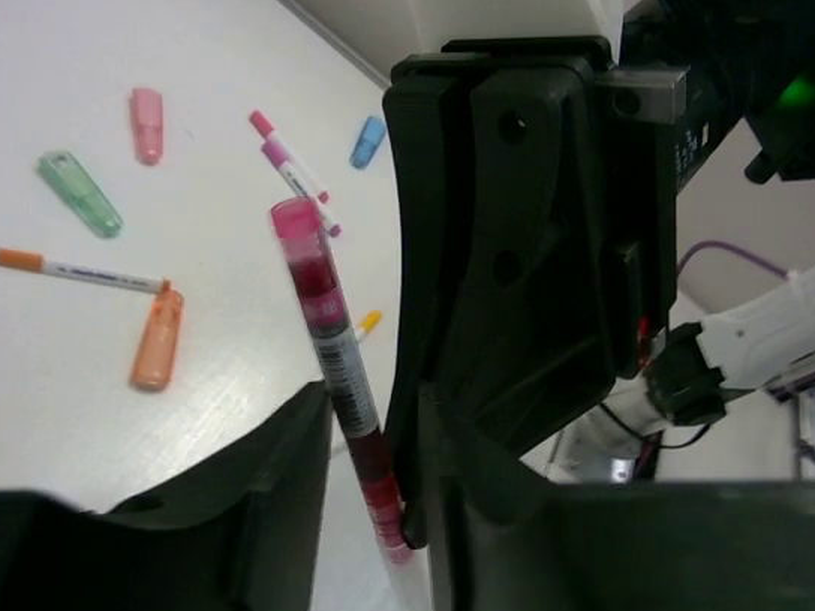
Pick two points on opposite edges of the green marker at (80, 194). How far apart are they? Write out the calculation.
Actual span ≈ 8.7 cm
Edges: (47, 153), (114, 236)
Apparent span = √((114 − 47)² + (236 − 153)²) = 107 px
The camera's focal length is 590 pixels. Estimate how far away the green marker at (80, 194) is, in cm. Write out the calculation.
Depth = focal length × actual span ÷ apparent span = 590 × 8.7 ÷ 107 = 48.0 cm
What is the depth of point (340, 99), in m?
0.71
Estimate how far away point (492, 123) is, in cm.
13.4
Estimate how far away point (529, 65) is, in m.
0.14
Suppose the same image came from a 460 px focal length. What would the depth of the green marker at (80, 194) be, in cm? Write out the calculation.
Depth = focal length × actual span ÷ apparent span = 460 × 8.7 ÷ 107 = 37.4 cm
